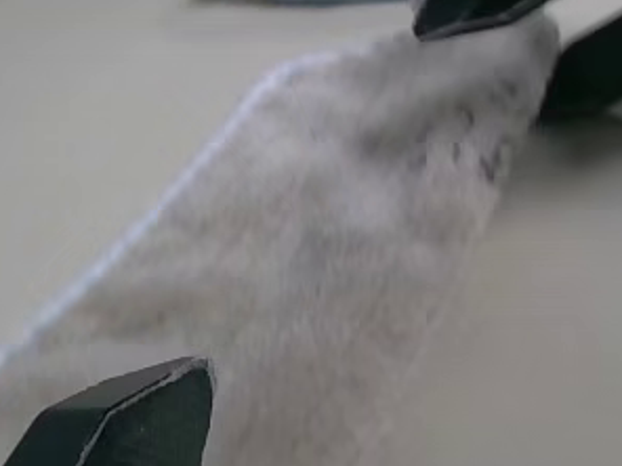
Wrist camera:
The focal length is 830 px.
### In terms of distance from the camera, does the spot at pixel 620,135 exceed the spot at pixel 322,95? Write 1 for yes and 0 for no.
0

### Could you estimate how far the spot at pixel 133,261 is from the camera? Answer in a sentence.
The spot at pixel 133,261 lies at roughly 250 millimeters from the camera.

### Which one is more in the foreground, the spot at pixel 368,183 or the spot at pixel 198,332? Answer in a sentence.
From the camera's viewpoint, the closer of the spot at pixel 368,183 and the spot at pixel 198,332 is the spot at pixel 198,332.

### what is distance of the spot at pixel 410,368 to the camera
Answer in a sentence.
The camera's distance to the spot at pixel 410,368 comes out to 198 millimeters.

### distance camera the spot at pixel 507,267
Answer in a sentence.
From the viewpoint of this photo, the spot at pixel 507,267 is 220 millimeters away.

